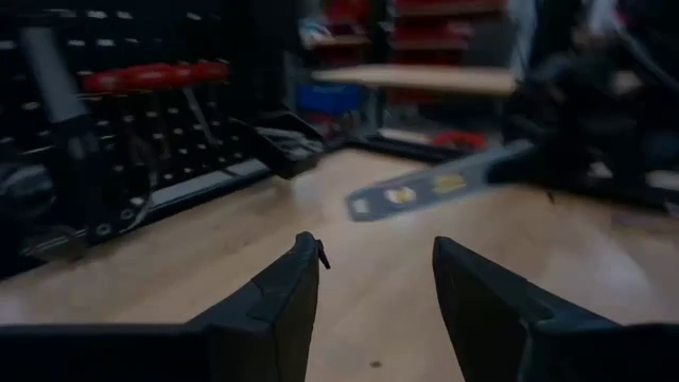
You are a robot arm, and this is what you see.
Can you measure the spot at pixel (346, 18) to the spot at pixel (463, 82)? (in centimetres)
Answer: Looks like 266.6 cm.
Can you measure the spot at pixel (644, 230) to the spot at pixel (553, 181)? (in centimetres)
Answer: Looks like 14.3 cm.
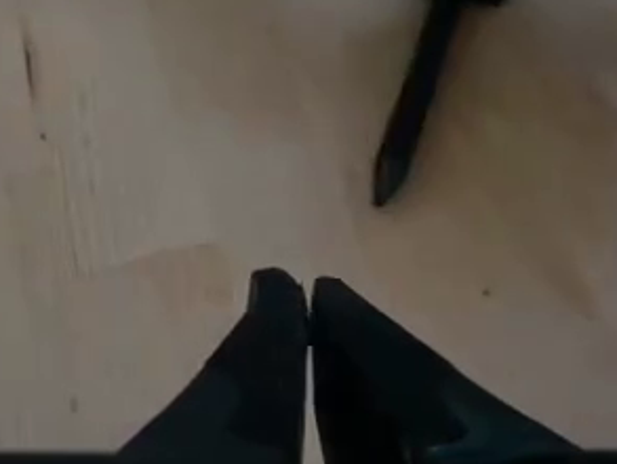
Can you measure the spot at pixel (1, 363) to the spot at pixel (184, 85)? (in centimetres)
Answer: Looks like 10.1 cm.
Can you measure the spot at pixel (611, 3) to the spot at pixel (26, 365)? (in centimetres)
Answer: Looks like 22.4 cm.
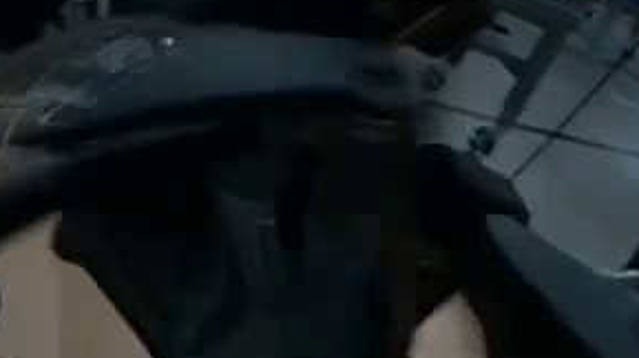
Can you measure the spot at pixel (511, 352) to the spot at pixel (463, 144)? (in centimetres)
Answer: Looks like 303.4 cm.
Can you measure the spot at pixel (575, 171) to the spot at pixel (153, 343)? (in centimetres)
Answer: Looks like 326.6 cm.
